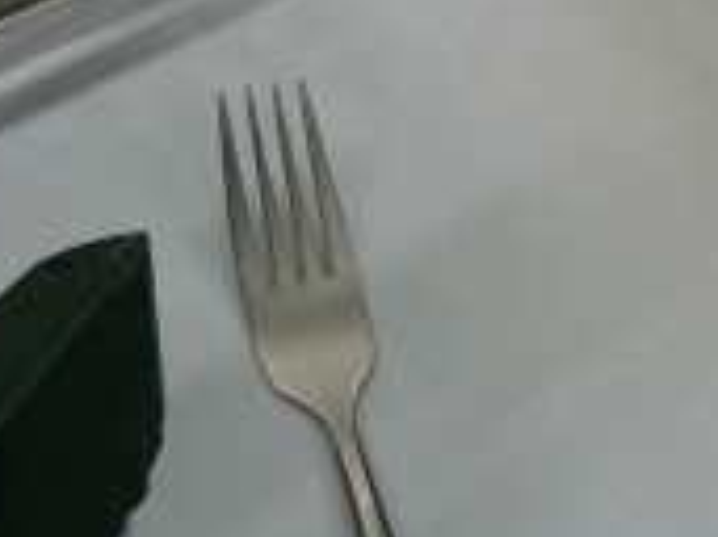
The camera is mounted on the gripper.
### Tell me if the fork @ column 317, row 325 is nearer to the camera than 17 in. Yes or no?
yes

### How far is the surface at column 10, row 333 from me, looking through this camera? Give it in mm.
79 mm

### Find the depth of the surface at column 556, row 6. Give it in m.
0.222 m

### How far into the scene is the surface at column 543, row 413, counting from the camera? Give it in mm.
182 mm

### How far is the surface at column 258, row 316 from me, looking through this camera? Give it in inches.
7.3 in

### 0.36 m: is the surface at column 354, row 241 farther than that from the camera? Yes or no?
no

